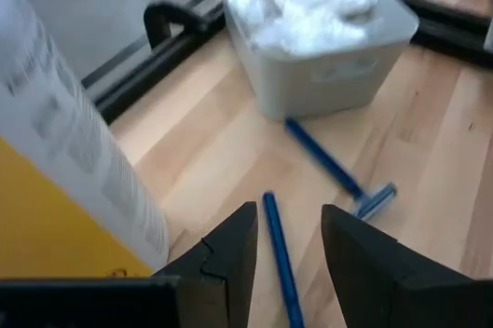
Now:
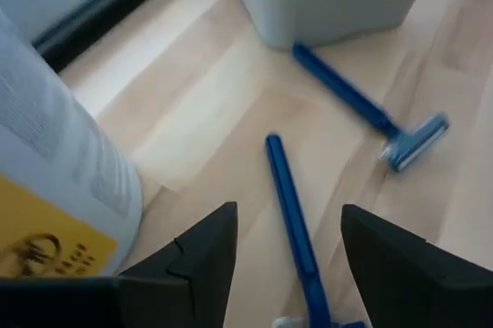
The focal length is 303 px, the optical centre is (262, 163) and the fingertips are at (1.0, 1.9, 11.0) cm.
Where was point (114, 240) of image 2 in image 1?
[152, 268]
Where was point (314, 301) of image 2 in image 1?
[295, 322]
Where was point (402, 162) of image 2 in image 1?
[363, 217]
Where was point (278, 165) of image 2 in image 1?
[271, 215]
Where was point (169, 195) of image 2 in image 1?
[189, 235]
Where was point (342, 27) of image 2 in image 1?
[323, 107]
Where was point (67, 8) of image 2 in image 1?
[118, 77]
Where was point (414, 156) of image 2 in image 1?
[371, 213]
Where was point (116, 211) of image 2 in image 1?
[152, 245]
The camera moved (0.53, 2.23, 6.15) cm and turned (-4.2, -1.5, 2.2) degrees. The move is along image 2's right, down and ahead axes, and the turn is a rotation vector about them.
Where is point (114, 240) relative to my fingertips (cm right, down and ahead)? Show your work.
Match in image 1: (152, 268)
Lens distortion: small
Corrected for the turn = (152, 268) rotated by (4.2, 1.5, -2.2) degrees = (167, 247)
Parallax in x = 167 - 114 = 53 px
Pixels from centre = 167 - 262 = -95 px
Depth = (focal length * move right - pixels from centre * move ahead) / parallax = (303 * 0.53 - (-95) * 6.15) / 53 = (160.59 - (-584.25)) / 53 = 744.84 / 53 = 14.1 cm
Right of the camera ≈ -7.0 cm
Down from the camera ≈ 3.7 cm
Offset = (right, down, depth) - fingertips = (-7.0, 3.7, 14.1) - (1.0, 1.9, 11.0) = (-8.0, 1.8, 3.1) cm
Between the fingers? no
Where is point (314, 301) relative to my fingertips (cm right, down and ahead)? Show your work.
Match in image 1: (295, 322)
Lens distortion: small
Corrected for the turn = (295, 322) rotated by (4.2, 1.5, -2.2) degrees = (307, 294)
Parallax in x = 307 - 314 = -7 px, too small to triangulate
Depth by eye ≈ 13.6 cm
Right of the camera = (x - centre x) * depth / focal length = (314 - 262) * 13.6 / 303 = 2.3 cm
Down from the camera = (y - centre y) * depth / focal length = (301 - 163) * 13.6 / 303 = 6.2 cm
Offset = (right, down, depth) - fingertips = (2.3, 6.2, 13.6) - (1.0, 1.9, 11.0) = (1.3, 4.3, 2.6) cm
Between the fingers? no
